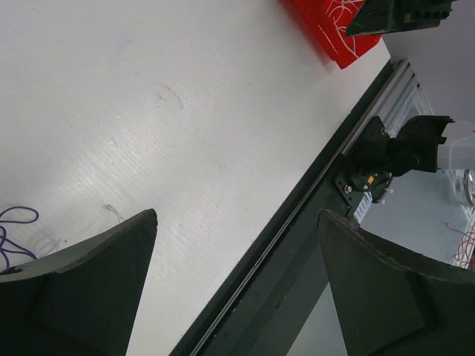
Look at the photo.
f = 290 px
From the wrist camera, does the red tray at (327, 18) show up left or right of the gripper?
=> right
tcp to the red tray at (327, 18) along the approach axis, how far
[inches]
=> 16.2
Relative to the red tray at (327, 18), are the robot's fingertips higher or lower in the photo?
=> lower
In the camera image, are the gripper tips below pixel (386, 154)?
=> yes
